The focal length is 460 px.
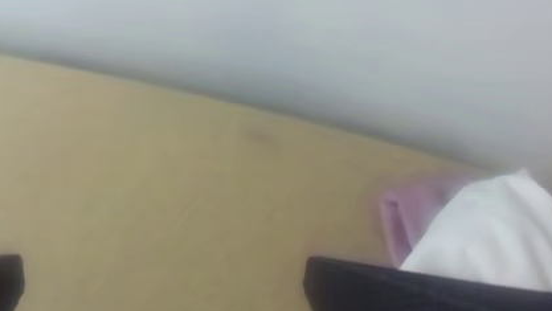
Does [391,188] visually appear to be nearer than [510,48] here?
Yes

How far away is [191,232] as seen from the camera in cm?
34.5

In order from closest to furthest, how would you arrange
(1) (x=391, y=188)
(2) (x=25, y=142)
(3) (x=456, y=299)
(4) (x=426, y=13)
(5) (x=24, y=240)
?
(3) (x=456, y=299) → (5) (x=24, y=240) → (2) (x=25, y=142) → (1) (x=391, y=188) → (4) (x=426, y=13)

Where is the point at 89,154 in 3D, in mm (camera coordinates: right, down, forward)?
(-158, -1, 365)

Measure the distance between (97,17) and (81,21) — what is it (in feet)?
0.076

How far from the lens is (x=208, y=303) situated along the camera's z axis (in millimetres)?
309

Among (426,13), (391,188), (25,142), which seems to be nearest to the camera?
(25,142)

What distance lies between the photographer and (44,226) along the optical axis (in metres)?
0.306

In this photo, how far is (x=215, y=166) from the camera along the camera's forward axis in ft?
1.304

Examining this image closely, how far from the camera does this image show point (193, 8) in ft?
1.649

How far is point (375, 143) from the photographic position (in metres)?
0.483

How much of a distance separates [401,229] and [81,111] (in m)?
0.311

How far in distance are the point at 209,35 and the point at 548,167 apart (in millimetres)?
592

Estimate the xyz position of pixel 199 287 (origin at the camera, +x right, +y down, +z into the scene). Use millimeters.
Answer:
(-53, 96, 315)

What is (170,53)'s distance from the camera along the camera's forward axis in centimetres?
54.8

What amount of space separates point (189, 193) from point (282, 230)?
0.270ft

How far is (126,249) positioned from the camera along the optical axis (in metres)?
0.318

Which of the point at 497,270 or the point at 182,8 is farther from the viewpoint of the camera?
the point at 182,8

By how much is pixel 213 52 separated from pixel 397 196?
0.285m

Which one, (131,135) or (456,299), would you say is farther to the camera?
(131,135)

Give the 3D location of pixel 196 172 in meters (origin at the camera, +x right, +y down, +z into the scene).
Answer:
(-0.068, 0.015, 0.385)

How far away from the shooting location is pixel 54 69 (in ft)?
1.388

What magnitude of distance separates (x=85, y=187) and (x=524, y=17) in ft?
1.754
